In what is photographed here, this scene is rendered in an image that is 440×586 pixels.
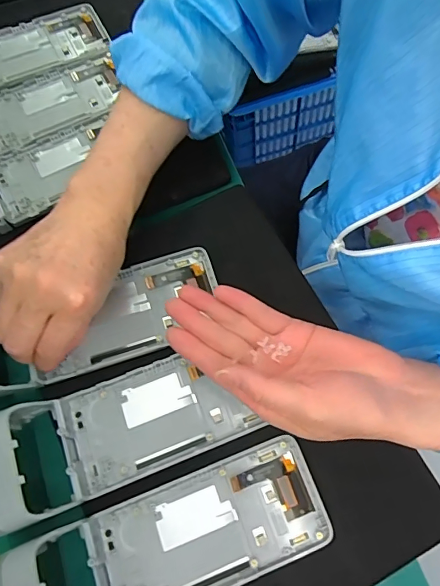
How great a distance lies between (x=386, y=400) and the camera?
0.28 meters

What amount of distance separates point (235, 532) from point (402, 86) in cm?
32.5

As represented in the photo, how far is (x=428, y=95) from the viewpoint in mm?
248

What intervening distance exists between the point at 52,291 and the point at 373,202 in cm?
23.0

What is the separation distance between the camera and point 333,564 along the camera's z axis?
0.32 meters

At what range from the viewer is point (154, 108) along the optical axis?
1.183ft

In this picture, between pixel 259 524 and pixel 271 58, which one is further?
pixel 271 58

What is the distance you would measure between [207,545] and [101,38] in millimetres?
517

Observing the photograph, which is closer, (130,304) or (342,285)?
(130,304)

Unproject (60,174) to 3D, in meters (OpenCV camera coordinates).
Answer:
(-0.157, -0.118, 0.442)

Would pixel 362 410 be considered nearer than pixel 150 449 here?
Yes

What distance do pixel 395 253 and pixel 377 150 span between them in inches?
2.72

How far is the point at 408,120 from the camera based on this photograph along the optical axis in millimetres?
259

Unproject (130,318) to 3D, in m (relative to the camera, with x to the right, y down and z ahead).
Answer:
(-0.078, 0.022, 0.389)

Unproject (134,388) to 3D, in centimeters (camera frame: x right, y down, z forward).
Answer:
(-7.0, 7.8, 36.7)

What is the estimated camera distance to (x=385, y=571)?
31.3 centimetres

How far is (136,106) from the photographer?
1.182 feet

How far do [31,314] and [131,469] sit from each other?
0.14m

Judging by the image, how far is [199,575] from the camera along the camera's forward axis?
0.32m

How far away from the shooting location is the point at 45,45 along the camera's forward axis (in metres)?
0.49

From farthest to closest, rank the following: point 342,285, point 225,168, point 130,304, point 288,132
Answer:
point 288,132 → point 342,285 → point 225,168 → point 130,304

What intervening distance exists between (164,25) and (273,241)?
0.20 meters

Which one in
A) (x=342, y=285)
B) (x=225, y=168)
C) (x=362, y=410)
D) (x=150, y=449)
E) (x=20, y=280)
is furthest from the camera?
(x=342, y=285)
